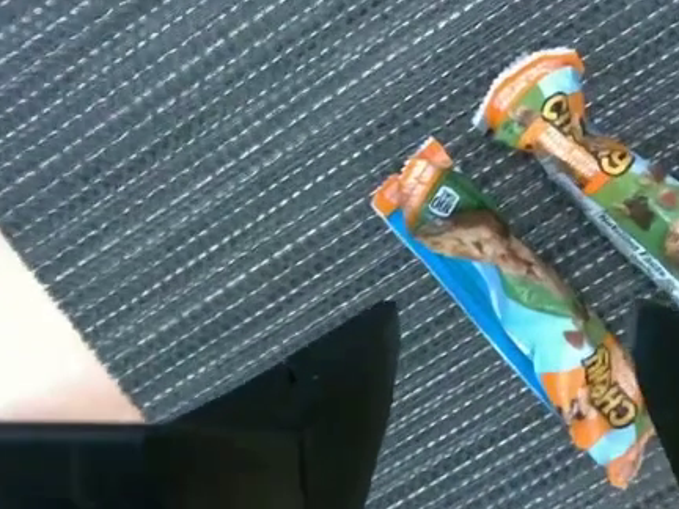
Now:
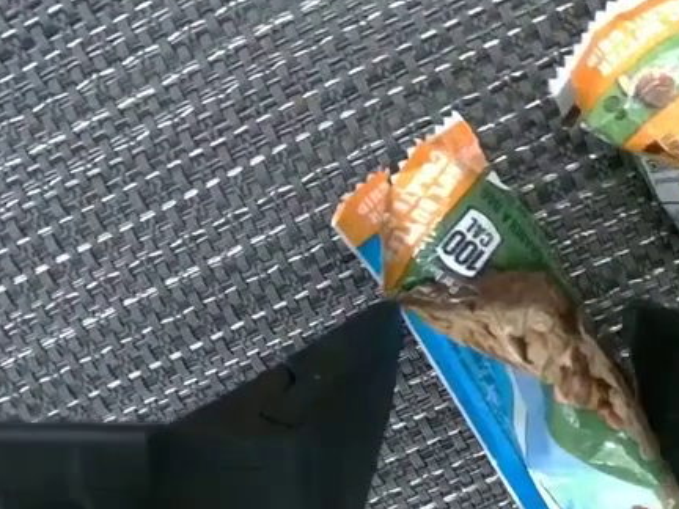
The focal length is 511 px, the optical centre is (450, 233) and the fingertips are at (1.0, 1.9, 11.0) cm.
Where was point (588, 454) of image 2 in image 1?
[528, 302]
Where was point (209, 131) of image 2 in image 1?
[291, 165]
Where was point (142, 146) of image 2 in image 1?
[254, 178]
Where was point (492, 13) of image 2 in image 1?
[442, 81]
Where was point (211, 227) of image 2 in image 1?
[297, 220]
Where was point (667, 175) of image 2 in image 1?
[544, 159]
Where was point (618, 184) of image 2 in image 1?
[526, 168]
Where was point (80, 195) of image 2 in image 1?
[222, 210]
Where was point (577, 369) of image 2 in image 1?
[510, 255]
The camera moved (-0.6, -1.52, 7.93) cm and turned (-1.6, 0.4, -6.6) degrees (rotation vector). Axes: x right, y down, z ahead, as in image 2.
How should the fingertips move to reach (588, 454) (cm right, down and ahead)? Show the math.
Same point in image 1: (528, 302)
Lens distortion: small
Without the rotation = (528, 302) rotated by (1.6, -0.4, 6.6) degrees = (517, 296)
Shift in y = 296 - 454 = -158 px
Pixels from centre = 296 - 233 = 63 px
Depth = (focal length * move down - pixels from centre * move ahead) / shift = (511 * (-1.52) - 63 * 7.93) / (-158) = (-776.72 - 499.59) / (-158) = -1276.31 / (-158) = 8.1 cm
Right of the camera = (x - centre x) * depth / focal length = (588 - 450) * 8.1 / 511 = 2.2 cm
Down from the camera = (y - centre y) * depth / focal length = (454 - 233) * 8.1 / 511 = 3.5 cm
From the fingertips = (right, down, depth) - fingertips = (2.2, 3.5, 8.1) - (1.0, 1.9, 11.0) = (1.2, 1.6, -2.9) cm
If I closed now, would that point be between the fingertips? maybe
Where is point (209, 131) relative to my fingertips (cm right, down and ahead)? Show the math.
Same point in image 1: (291, 165)
Lens distortion: small
Without the rotation = (291, 165) rotated by (1.6, -0.4, 6.6) degrees = (296, 132)
Shift in x = 296 - 209 = 87 px
Pixels from centre = 296 - 450 = -154 px
Depth = (focal length * move right - pixels from centre * move ahead) / shift = (511 * (-0.6) - (-154) * 7.93) / 87 = (-306.6 - (-1221.22)) / 87 = 914.62 / 87 = 10.5 cm
Right of the camera = (x - centre x) * depth / focal length = (209 - 450) * 10.5 / 511 = -5.0 cm
Down from the camera = (y - centre y) * depth / focal length = (131 - 233) * 10.5 / 511 = -2.1 cm
From the fingertips = (right, down, depth) - fingertips = (-5.0, -2.1, 10.5) - (1.0, 1.9, 11.0) = (-6.0, -4.0, -0.5) cm
If I closed now, would that point be between the fingertips? no
